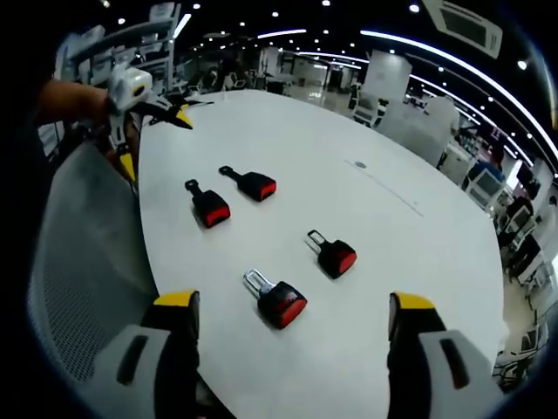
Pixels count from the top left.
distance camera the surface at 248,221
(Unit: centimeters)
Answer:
32.2
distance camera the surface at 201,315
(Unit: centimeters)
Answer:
19.5
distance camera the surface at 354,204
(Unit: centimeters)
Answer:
39.2
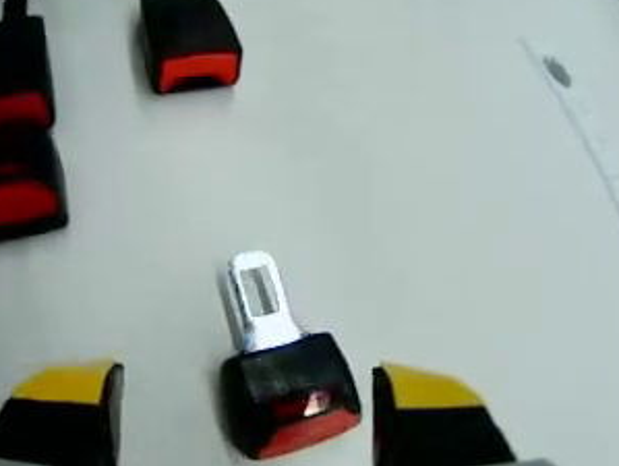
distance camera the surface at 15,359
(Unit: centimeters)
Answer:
15.2
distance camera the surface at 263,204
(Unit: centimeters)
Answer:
21.9
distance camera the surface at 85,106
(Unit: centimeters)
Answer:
20.5
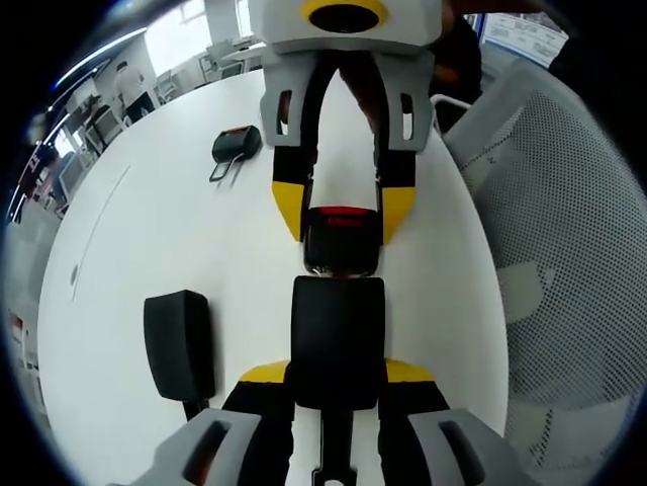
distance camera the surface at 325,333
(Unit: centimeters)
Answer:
10.2
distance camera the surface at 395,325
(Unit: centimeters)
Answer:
13.2
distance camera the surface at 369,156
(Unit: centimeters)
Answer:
20.2
